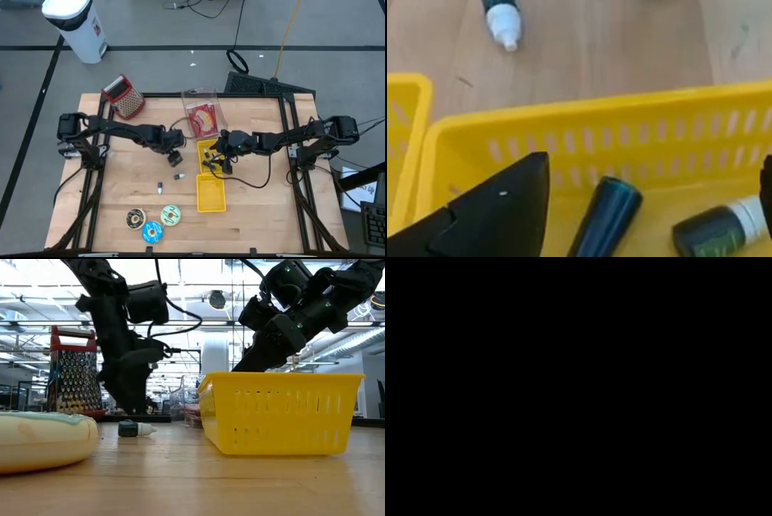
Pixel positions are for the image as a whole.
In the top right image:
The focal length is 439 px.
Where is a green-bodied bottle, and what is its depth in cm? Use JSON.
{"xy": [717, 234], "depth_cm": 16.4}
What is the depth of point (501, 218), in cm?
7.4
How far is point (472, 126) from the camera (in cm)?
15.1
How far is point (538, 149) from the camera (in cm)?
16.5
